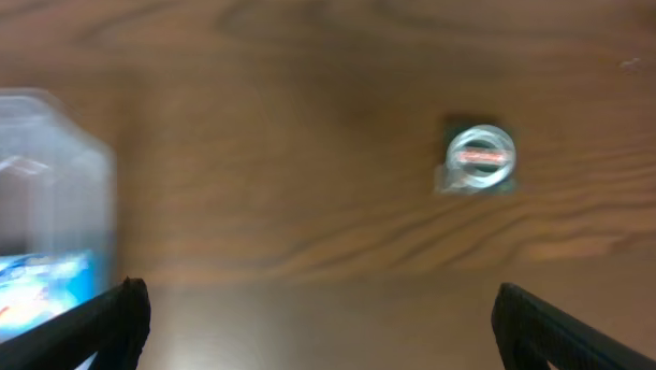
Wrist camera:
Q: What's the spatial distance between pixel (267, 297) and pixel (477, 50), in centimeters?
A: 33.3 centimetres.
Q: So how far away from us is pixel (379, 358) in this picture, in centimeters?
A: 31.8 centimetres.
Q: What's the distance to pixel (256, 279) from the camera position, in centimeters?
A: 31.7 centimetres.
Q: How far back from the lens is pixel (150, 289), in centimeters?
A: 30.6 centimetres.
Q: How far is pixel (150, 289) away from pixel (256, 279), in centimeters?
A: 9.3 centimetres.
Q: Say the depth of pixel (267, 297). (in centimeters)
A: 31.5 centimetres.
Q: Need to know how much deeper pixel (477, 50) is than pixel (71, 153). (in centimeters)
A: 6.1 centimetres.
